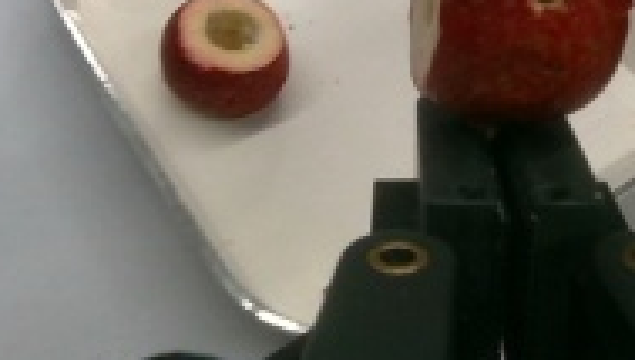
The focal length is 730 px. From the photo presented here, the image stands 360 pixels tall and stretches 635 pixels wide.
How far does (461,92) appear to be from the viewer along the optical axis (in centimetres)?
8.4

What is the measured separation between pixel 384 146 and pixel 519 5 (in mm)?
113

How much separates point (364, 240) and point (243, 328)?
88 millimetres

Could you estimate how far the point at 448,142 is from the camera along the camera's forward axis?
87 mm

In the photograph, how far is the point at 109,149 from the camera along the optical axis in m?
0.181

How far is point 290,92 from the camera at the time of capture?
0.193 metres

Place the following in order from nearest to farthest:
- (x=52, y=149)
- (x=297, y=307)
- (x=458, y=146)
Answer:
(x=458, y=146) < (x=297, y=307) < (x=52, y=149)

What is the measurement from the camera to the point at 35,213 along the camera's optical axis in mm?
169

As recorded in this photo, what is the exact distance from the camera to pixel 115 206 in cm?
17.2

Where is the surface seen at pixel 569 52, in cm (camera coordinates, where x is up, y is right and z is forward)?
(1.4, 2.7, 7.5)

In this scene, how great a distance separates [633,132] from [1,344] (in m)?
0.163

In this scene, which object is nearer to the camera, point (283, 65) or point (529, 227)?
point (529, 227)

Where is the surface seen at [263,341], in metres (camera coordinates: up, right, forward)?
(-0.033, -0.010, 0.156)

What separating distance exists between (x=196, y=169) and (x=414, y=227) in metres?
0.101

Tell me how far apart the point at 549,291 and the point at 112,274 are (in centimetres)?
11.0

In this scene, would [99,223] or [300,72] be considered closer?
[99,223]

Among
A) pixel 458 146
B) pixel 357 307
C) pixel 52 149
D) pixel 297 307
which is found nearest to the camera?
pixel 357 307

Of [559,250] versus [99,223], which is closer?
[559,250]

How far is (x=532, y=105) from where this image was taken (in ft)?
0.269

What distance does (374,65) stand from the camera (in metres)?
0.202

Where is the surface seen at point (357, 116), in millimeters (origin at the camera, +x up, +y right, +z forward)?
(17, 11, 191)

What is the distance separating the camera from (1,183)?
6.78 inches

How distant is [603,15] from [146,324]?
0.375 ft
